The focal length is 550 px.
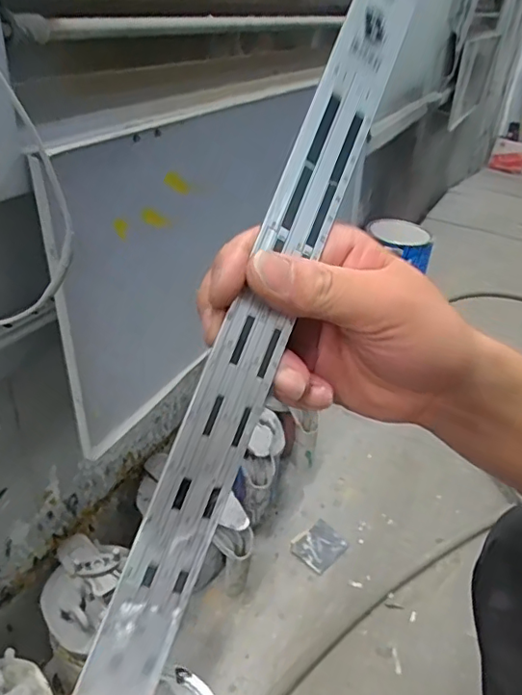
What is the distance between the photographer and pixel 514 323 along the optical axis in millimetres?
1324

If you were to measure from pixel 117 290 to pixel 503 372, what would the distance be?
11.81 inches

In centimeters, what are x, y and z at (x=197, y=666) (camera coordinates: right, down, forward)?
(-7.4, 37.1, 64.1)

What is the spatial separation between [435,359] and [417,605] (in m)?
0.592

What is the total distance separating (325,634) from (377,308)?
59.2 cm

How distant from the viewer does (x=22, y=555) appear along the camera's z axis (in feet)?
1.776

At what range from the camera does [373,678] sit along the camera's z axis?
0.649m

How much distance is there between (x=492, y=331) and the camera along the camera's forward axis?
4.392 feet

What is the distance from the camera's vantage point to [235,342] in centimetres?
22.6

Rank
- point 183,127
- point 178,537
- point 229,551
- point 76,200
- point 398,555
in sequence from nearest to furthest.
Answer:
point 178,537 < point 76,200 < point 183,127 < point 229,551 < point 398,555

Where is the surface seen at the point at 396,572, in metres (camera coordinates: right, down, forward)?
(0.186, 0.310, 0.766)

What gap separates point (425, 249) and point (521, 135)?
132.3 centimetres

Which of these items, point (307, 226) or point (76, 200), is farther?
point (76, 200)

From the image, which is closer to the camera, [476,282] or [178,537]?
[178,537]

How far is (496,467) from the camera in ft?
0.975

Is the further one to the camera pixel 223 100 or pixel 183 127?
pixel 223 100

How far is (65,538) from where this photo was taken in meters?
0.592

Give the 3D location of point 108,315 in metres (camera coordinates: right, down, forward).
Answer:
(-0.123, -0.026, 0.442)

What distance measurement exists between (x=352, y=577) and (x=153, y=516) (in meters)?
0.617

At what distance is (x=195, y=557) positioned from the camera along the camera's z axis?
221 mm

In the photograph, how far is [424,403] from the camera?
26.4 centimetres

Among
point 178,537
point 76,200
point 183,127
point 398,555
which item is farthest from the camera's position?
point 398,555

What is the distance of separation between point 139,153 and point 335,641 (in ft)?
1.979
